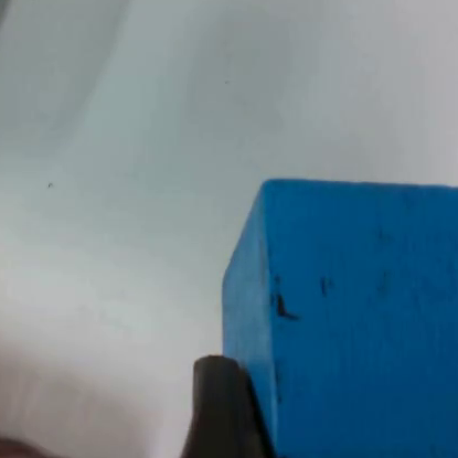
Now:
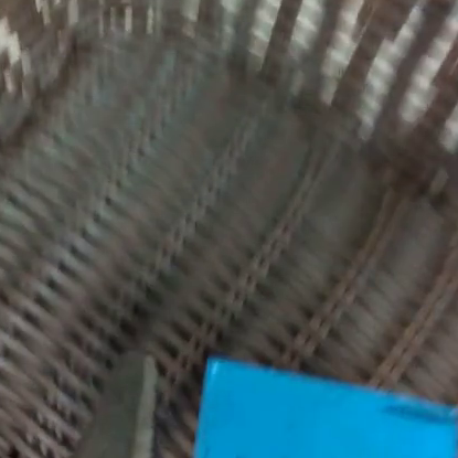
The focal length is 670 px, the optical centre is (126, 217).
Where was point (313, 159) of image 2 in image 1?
out of view
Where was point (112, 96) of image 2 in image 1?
out of view
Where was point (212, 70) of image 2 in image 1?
out of view
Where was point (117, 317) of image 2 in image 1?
out of view
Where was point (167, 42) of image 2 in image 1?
out of view
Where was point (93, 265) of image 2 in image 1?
out of view
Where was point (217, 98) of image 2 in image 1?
out of view
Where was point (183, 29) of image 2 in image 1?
out of view
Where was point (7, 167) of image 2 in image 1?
out of view
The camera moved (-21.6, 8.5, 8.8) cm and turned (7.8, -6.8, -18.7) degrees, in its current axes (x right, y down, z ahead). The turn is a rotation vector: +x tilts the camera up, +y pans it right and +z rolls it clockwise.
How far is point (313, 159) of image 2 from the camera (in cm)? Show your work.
Match in image 1: out of view, so can't triangulate
Depth by eye ~ 19.8 cm
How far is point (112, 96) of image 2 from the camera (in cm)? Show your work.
Match in image 1: out of view, so can't triangulate
Depth by eye ~ 20.4 cm
